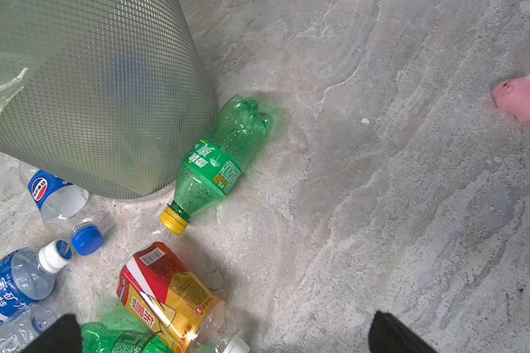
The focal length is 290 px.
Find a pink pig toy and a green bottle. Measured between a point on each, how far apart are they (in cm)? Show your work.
Pink pig toy: pixel (520, 97), depth: about 27.8 cm
Green bottle: pixel (222, 155), depth: about 30.6 cm
Difference in the image plane: about 28.7 cm
Depth difference = 30.6 - 27.8 = 2.8 cm
Total distance = sqrt(difference in the image plane^2 + depth difference^2) = sqrt(28.7^2 + 2.8^2) = 28.8 cm
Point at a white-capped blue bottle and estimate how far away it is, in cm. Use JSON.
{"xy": [19, 280], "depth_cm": 31.7}
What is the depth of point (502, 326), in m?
0.235
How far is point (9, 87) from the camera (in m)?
0.186
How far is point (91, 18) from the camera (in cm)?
19.0
